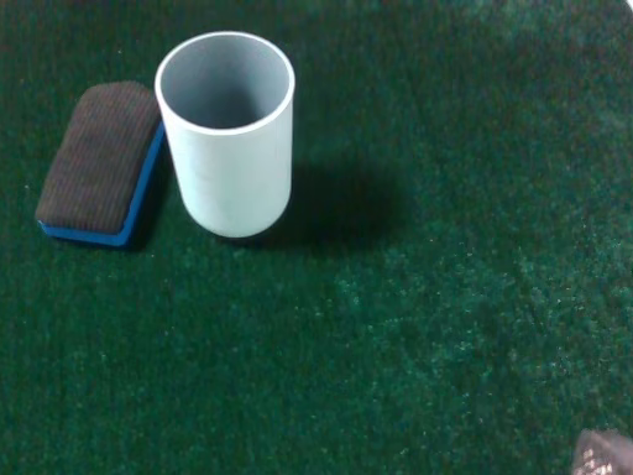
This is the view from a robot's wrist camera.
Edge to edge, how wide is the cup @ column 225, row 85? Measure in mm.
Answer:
Something like 67 mm.
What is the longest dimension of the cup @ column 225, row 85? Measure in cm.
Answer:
My estimate is 11.6 cm.
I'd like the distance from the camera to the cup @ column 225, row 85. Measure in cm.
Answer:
About 43.5 cm from the camera.
